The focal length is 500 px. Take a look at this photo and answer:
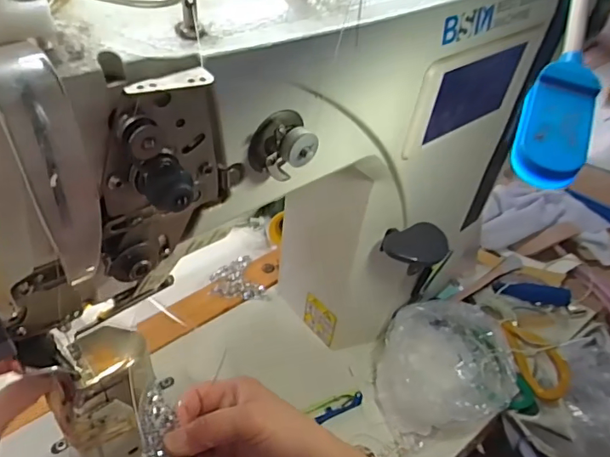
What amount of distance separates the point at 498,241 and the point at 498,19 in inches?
18.16

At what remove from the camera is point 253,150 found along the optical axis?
0.925 feet

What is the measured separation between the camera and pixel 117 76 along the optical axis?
219 mm

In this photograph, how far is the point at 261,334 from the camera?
2.033 ft

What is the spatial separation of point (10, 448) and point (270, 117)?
0.421 m

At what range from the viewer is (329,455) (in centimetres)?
35.1

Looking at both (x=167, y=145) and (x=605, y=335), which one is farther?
(x=605, y=335)

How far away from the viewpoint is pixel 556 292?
0.659 meters

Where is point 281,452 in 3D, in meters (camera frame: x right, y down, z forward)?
(-0.016, 0.151, 0.338)

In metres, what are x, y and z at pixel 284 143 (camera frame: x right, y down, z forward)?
(-0.012, -0.048, 0.284)

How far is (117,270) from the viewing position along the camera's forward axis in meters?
0.263

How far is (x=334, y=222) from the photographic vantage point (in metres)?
0.494

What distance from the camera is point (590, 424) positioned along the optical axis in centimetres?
55.8

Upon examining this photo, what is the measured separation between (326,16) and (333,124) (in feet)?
0.217

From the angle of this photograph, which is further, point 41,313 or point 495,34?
point 495,34

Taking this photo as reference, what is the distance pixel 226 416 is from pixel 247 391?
3.3cm

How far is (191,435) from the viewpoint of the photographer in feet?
1.099

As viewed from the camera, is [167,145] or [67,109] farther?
[167,145]

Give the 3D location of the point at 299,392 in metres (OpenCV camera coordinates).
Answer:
(-0.006, 0.197, 0.603)

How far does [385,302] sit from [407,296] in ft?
0.127

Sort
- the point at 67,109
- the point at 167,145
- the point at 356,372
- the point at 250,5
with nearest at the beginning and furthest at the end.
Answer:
the point at 67,109, the point at 167,145, the point at 250,5, the point at 356,372

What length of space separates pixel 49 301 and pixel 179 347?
359 mm

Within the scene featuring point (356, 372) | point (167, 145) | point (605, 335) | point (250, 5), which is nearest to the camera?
point (167, 145)
